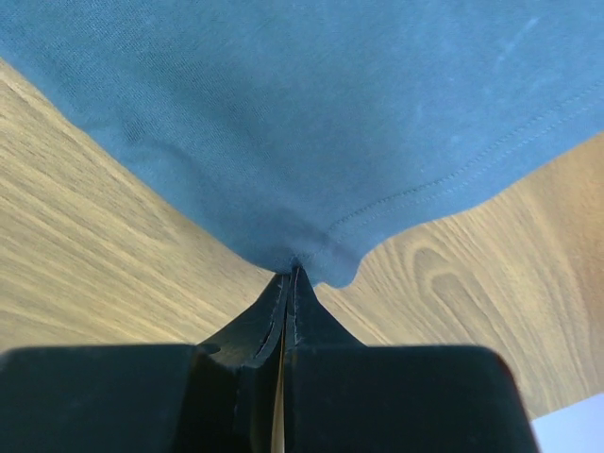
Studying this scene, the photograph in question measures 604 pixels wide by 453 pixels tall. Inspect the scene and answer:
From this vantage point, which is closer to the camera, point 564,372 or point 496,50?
point 496,50

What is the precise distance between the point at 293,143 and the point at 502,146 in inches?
3.06

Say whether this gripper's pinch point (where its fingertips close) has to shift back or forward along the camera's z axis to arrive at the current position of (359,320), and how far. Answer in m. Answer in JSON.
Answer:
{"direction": "forward", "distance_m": 0.049}

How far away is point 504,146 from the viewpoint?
13.8 cm

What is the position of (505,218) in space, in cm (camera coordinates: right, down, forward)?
(9.0, -0.5, 16.6)

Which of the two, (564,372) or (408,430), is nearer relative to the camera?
(408,430)

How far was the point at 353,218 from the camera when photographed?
0.497 ft

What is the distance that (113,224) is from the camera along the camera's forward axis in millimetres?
139

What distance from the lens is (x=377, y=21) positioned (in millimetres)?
108

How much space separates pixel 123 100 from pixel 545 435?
0.43 m

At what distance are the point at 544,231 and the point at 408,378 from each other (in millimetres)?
178

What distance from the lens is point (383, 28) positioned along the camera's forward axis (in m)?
0.11

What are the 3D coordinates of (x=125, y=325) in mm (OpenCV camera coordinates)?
(-84, 45, 174)

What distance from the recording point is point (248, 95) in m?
0.12

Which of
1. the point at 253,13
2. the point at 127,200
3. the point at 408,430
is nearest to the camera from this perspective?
the point at 408,430

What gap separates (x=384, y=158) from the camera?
5.36 inches

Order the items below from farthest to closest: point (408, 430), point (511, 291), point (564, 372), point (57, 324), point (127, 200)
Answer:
point (564, 372)
point (511, 291)
point (57, 324)
point (127, 200)
point (408, 430)

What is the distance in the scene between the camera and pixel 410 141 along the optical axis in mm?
132

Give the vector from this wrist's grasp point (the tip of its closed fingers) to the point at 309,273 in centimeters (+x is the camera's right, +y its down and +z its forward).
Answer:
(0.7, 0.0, 1.6)

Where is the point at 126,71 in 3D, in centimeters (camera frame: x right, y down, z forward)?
(-5.1, -4.6, 10.7)

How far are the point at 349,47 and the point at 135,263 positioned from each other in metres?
0.12

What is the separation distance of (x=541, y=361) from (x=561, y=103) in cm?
20.2

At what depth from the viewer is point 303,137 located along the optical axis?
0.13 metres

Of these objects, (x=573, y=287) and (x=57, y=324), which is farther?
(x=573, y=287)

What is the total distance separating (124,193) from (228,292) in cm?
6.4

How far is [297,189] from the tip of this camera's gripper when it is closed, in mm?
36

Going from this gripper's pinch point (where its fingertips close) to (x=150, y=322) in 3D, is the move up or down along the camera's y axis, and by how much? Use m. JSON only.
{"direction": "down", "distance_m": 0.025}
